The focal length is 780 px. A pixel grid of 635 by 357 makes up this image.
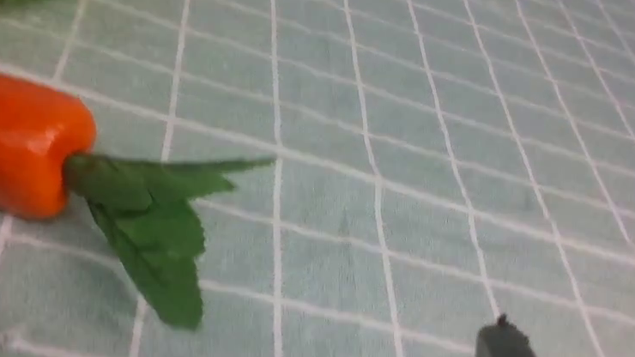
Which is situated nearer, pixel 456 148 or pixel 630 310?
pixel 630 310

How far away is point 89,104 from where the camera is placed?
12.49 inches

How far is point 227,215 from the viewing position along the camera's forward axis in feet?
0.988

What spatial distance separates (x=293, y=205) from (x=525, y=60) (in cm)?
26.0

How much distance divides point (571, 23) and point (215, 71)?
338 mm

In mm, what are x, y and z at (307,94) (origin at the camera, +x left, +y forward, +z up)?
(5, 386, 41)

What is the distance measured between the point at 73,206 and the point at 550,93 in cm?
32.7

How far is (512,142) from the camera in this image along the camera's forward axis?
0.432m

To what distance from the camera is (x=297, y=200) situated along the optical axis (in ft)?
1.065

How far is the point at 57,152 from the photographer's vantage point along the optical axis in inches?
9.92

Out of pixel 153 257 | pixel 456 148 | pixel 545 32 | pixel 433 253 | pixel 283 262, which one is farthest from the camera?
pixel 545 32

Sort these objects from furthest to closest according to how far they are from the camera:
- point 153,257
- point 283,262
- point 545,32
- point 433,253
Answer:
1. point 545,32
2. point 433,253
3. point 283,262
4. point 153,257

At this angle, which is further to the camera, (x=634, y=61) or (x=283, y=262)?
(x=634, y=61)

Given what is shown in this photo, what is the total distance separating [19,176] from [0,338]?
0.172ft

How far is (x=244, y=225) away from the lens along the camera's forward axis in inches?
11.88

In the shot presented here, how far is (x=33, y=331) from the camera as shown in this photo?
232 mm

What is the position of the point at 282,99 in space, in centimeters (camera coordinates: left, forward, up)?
(1.7, 37.5, 3.8)

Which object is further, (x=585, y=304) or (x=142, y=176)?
(x=585, y=304)

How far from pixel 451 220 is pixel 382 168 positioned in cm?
4.0

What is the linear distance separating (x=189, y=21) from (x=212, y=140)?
0.091 meters

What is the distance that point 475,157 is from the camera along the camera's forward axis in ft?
1.328

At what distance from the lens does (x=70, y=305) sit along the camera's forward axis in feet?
0.799

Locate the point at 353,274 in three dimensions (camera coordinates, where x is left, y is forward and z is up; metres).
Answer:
(-0.014, 0.305, -0.038)
